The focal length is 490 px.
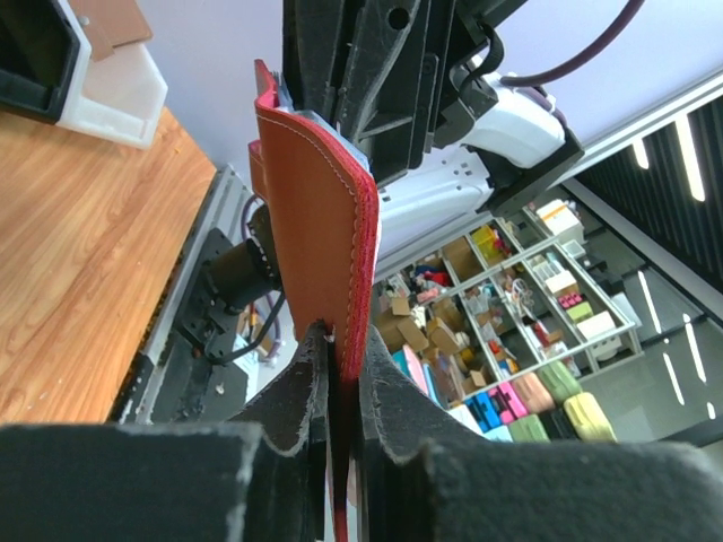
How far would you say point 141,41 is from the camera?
18.65 inches

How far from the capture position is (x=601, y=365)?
4.398 m

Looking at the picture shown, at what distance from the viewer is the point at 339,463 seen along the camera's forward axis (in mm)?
95

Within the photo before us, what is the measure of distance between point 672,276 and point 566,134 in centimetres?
457.3

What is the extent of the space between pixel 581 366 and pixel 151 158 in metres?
4.542

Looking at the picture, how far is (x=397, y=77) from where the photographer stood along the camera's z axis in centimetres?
20.5

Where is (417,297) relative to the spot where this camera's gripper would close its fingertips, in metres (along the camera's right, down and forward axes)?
(0.571, 0.252, 4.850)

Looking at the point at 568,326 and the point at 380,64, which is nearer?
the point at 380,64

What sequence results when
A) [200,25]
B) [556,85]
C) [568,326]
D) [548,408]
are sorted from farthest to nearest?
[568,326]
[548,408]
[556,85]
[200,25]

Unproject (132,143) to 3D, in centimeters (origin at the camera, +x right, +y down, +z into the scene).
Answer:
(-22.5, -12.5, 47.5)

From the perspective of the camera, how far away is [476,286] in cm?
514.4

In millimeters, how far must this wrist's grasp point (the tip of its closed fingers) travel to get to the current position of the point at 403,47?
124

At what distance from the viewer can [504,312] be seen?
189.23 inches

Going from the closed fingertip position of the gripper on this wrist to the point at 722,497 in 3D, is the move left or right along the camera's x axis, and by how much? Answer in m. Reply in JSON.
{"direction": "right", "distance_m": 0.029}

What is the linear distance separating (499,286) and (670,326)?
1519 millimetres

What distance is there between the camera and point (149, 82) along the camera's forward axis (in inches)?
19.04

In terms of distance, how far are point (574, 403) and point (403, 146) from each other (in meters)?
4.219

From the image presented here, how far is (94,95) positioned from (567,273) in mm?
4710

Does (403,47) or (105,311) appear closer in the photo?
(403,47)

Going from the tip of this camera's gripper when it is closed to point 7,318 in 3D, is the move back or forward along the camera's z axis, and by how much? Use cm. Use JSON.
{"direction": "forward", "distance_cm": 14.1}

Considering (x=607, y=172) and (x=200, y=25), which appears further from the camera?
(x=607, y=172)

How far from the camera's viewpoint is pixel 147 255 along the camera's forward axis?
0.456 metres

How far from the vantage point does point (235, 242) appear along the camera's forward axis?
65.6 centimetres

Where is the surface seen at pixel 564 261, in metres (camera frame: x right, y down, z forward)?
(1.958, -0.093, 4.758)

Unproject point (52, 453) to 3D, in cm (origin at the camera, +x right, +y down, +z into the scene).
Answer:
(-2.1, 1.2, 3.2)

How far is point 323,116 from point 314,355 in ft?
0.316

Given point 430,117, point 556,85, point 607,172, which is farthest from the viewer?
point 607,172
